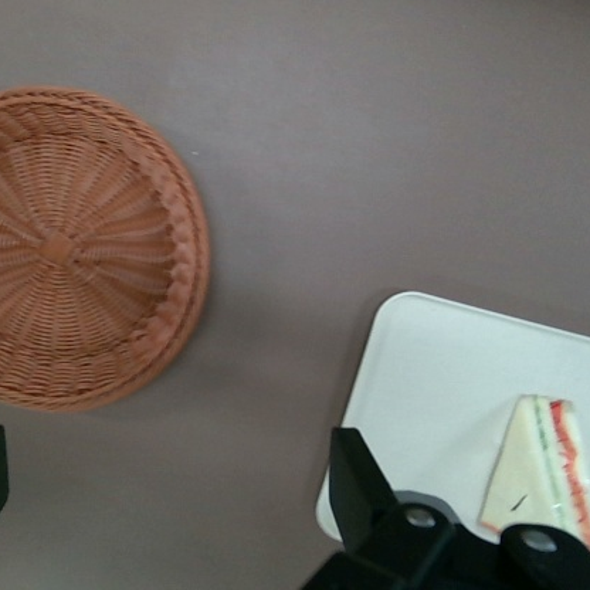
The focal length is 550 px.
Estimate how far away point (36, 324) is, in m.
0.541
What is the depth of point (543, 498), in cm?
54.3
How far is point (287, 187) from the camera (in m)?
0.526
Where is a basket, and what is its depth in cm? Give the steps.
Location: (54, 250)
Opposite edges: (51, 88), (51, 410)
Apparent size = 410 − 88 = 322 px
True size ≈ 28.9 cm
Distance from the camera = focal length × true size / apparent size = 550 × 28.9 / 322 = 49.4 cm
